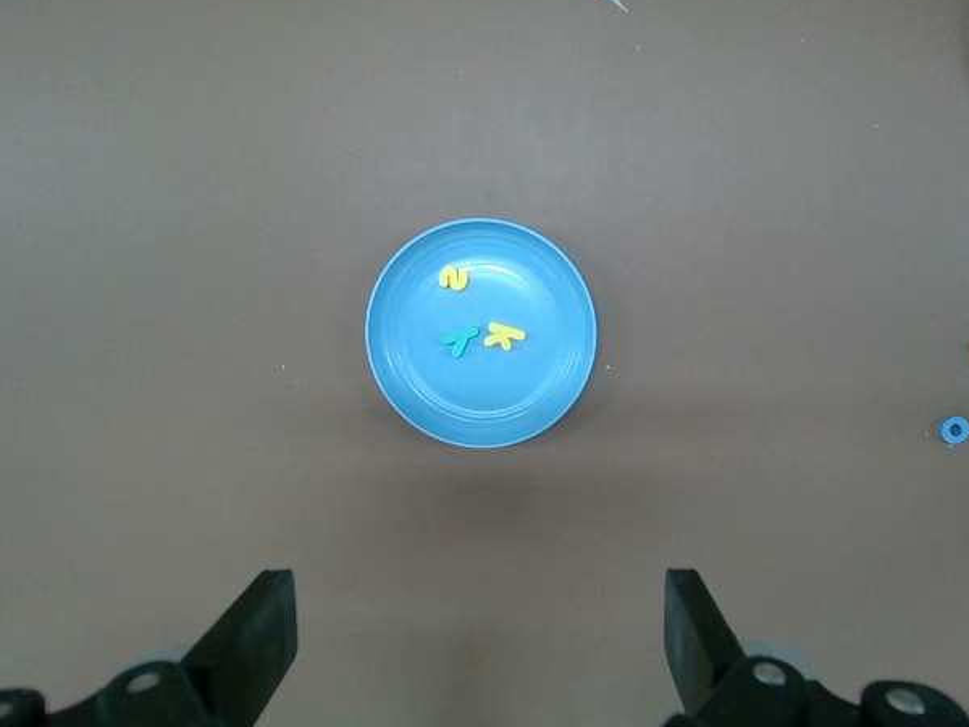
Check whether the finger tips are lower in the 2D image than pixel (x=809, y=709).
No.
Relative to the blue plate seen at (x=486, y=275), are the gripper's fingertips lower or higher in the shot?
Lower.
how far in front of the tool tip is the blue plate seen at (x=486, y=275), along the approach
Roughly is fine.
15 inches.
